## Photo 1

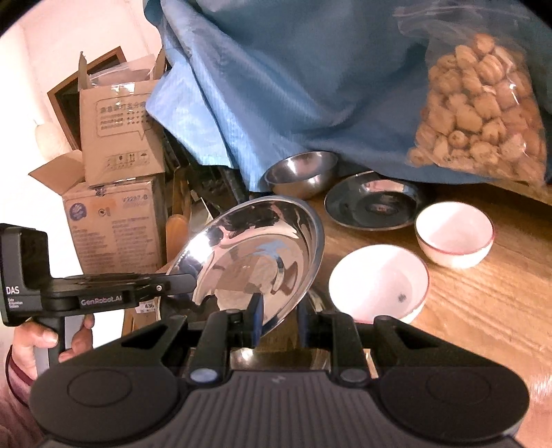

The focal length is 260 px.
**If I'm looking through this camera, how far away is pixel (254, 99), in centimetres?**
38.7 cm.

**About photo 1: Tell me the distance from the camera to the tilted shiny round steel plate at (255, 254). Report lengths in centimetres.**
22.0 cm.

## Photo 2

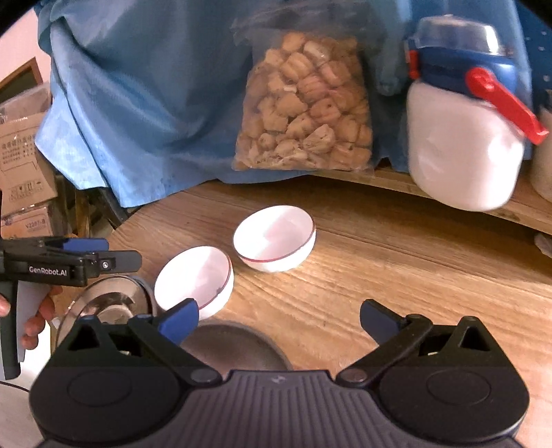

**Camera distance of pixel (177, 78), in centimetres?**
32.3 cm.

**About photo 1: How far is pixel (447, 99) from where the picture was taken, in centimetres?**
18.7 cm.

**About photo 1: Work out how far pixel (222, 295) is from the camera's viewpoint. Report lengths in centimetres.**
21.3 cm.

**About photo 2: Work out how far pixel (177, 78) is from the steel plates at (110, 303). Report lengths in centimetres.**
34.7 cm.

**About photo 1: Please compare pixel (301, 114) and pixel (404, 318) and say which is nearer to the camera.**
Pixel (404, 318).

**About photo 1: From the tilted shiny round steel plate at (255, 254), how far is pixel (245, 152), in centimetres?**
25.1 cm.

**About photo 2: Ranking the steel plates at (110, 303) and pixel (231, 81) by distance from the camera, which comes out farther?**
Pixel (231, 81).

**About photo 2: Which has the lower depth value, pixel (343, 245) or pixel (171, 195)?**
Pixel (343, 245).

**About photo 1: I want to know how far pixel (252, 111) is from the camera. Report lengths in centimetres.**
40.2 cm.

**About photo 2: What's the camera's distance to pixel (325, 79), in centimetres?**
20.4 cm.

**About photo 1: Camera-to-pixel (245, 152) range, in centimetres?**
41.1 cm.

